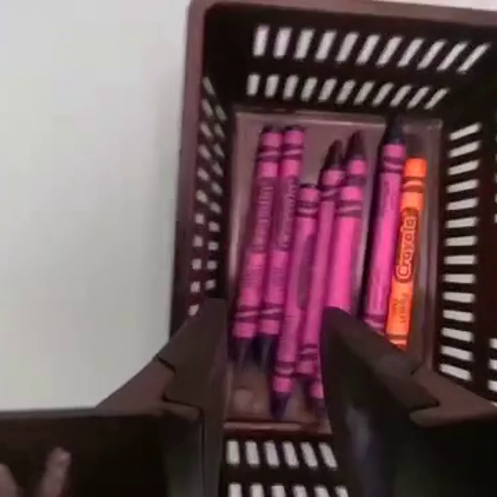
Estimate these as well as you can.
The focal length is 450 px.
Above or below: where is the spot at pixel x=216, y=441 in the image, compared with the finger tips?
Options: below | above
below
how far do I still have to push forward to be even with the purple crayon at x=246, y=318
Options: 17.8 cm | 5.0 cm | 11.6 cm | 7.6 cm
5.0 cm
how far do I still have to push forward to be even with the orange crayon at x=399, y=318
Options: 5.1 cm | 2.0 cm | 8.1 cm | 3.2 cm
5.1 cm
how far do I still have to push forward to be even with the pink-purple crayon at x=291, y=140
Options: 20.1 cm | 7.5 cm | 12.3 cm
7.5 cm
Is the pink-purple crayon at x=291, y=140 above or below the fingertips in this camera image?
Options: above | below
above
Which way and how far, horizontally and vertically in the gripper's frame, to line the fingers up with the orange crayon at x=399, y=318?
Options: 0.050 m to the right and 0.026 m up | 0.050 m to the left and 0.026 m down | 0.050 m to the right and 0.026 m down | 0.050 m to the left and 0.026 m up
0.050 m to the right and 0.026 m down
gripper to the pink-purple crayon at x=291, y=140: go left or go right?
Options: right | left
right
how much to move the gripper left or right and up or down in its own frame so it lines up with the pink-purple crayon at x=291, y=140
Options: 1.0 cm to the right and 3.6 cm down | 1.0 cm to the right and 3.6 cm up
1.0 cm to the right and 3.6 cm up
